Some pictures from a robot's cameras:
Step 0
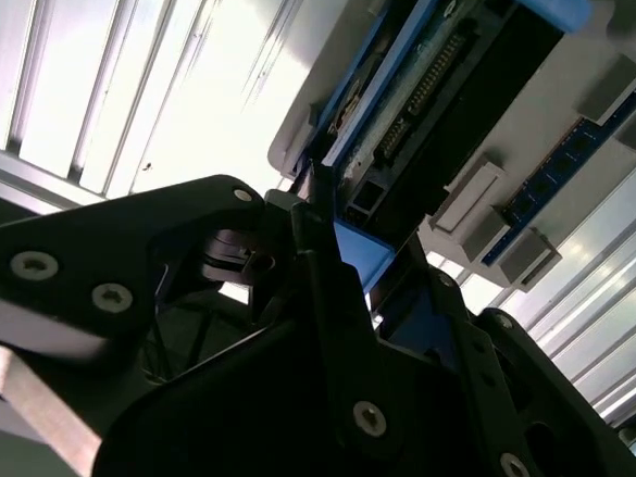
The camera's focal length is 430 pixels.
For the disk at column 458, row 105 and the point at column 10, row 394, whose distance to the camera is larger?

The disk at column 458, row 105

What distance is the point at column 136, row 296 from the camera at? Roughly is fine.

7 centimeters

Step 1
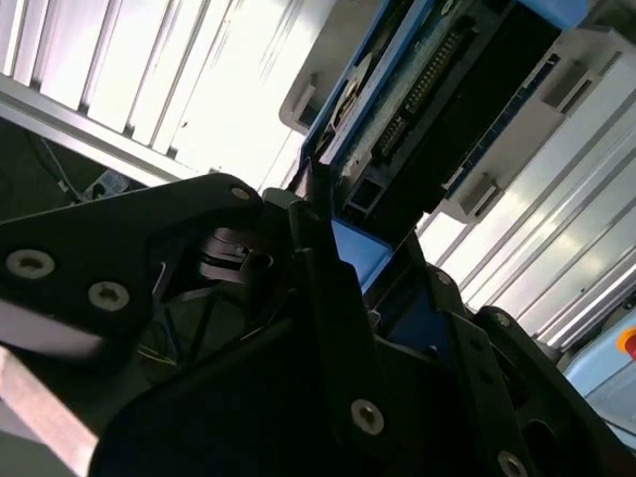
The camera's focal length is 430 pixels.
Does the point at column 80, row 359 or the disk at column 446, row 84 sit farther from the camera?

The disk at column 446, row 84

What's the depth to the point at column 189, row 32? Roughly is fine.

34 centimeters

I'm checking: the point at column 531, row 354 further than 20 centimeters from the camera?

No

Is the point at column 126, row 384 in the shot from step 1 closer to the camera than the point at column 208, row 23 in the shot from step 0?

Yes

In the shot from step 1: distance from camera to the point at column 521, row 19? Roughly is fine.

10 centimeters

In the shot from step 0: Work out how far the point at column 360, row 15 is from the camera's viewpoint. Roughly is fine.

24 centimeters

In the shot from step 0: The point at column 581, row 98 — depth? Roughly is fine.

25 centimeters

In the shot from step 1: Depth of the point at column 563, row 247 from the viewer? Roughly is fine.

43 centimeters

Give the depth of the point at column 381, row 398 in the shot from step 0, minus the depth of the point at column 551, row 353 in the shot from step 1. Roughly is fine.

-44 centimeters

